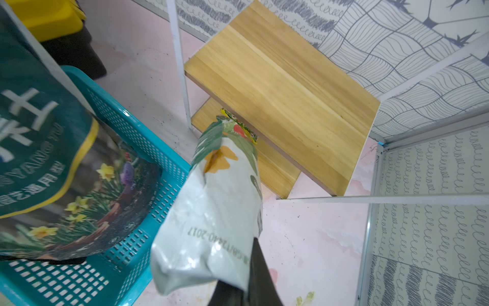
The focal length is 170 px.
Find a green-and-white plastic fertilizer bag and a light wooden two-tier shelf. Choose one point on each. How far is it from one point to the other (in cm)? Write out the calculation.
Green-and-white plastic fertilizer bag: pixel (211, 212), depth ≈ 7.2 cm
Light wooden two-tier shelf: pixel (286, 87), depth ≈ 28.0 cm
Difference across the image ≈ 14.7 cm
Depth difference = 28.0 − 7.2 = 20.8 cm
Total distance = √(difference across the image² + depth difference²) = √(14.7² + 20.8²) = 25.5 cm
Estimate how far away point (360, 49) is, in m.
0.411
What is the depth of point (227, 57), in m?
0.271
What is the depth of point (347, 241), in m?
0.453
